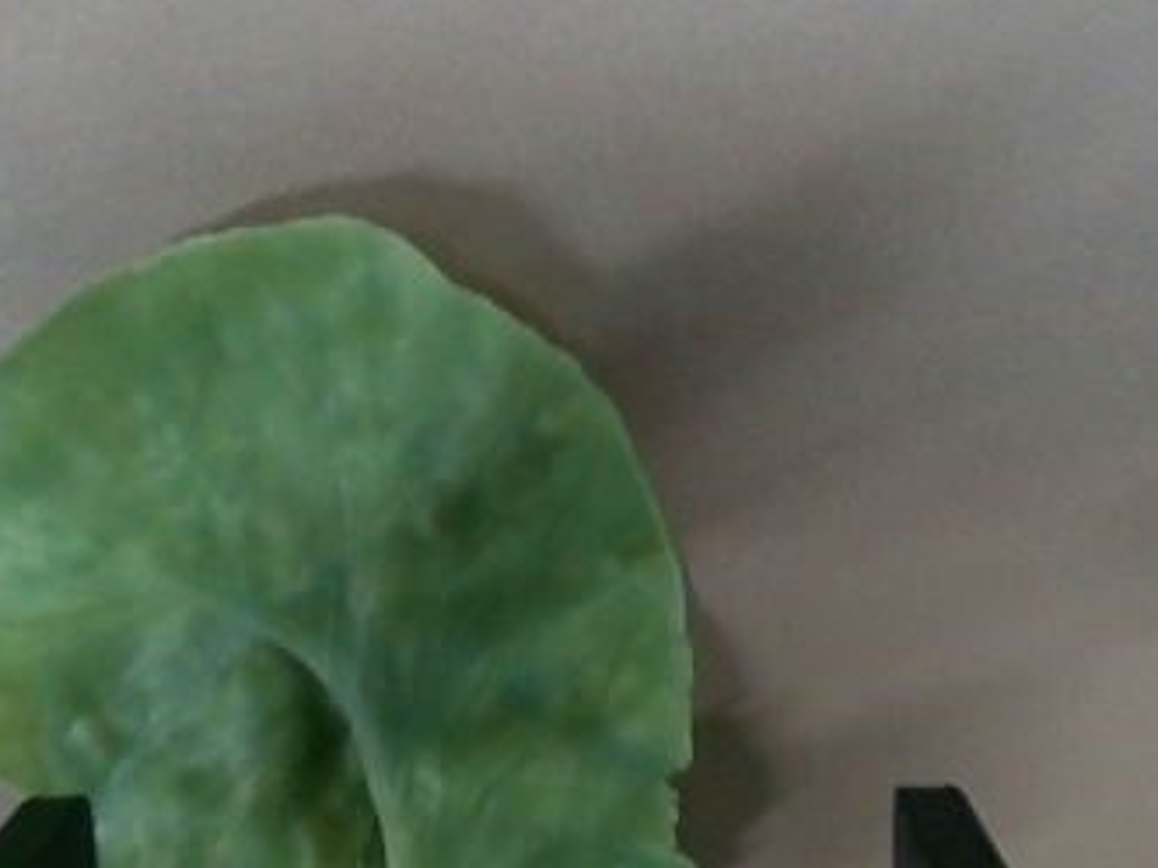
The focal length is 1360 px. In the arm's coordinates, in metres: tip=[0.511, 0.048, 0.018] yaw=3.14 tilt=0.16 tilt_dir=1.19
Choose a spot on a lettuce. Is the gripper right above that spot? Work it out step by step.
Lettuce: pixel (320, 645)
Where the gripper would land: (517, 715)
Offset right in the image ≈ -0.027 m
Offset up in the image ≈ 0.009 m
Image right, in the arm's axes = (cos(yaw), sin(yaw)) = (cos(3.14), sin(3.14)) = (-1.000, 0.002)
Image up, in the arm's axes = (-sin(yaw), cos(yaw)) = (-0.002, -1.000)
Move = offset right · image right + offset up · image up = -0.027 · (-1.000, 0.002) + 0.009 · (-0.002, -1.000) = (0.027, -0.009) m
Target = tip + move = (0.511, 0.048) + (0.027, -0.009) = (0.538, 0.039) m
Length of the move = √(0.027² + (-0.009)²) = 0.028 m
Lined up (within 0.02 m)? 0.028 ≥ 0.02, so no
